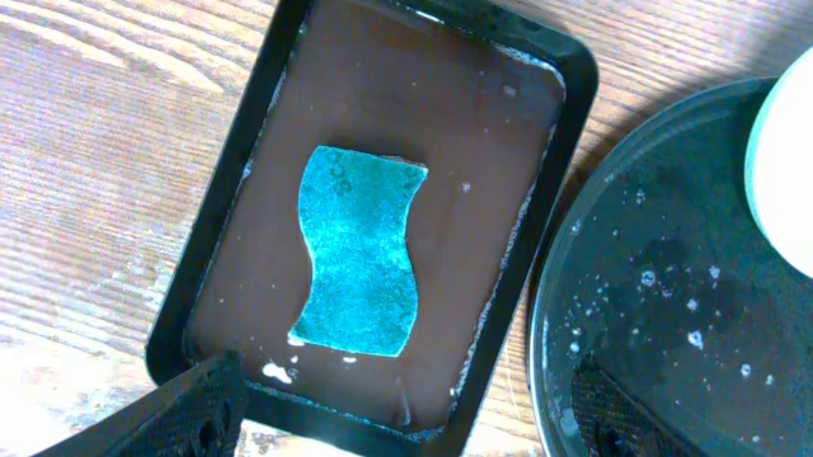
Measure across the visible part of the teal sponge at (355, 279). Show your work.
Physical size: about 12.6 cm
Endpoints: (351, 352), (364, 153)
Apparent size = sqrt((364 - 351)^2 + (352 - 153)^2) = 199 px
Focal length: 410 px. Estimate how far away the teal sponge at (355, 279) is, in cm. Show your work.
Depth = focal length * physical size / apparent size = 410 * 12.6 / 199 = 26.0 cm
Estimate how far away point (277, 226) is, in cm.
25.6
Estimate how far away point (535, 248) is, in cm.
25.3
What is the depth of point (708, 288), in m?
0.287
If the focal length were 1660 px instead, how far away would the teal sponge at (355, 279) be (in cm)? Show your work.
Depth = focal length * physical size / apparent size = 1660 * 12.6 / 199 = 105.1 cm
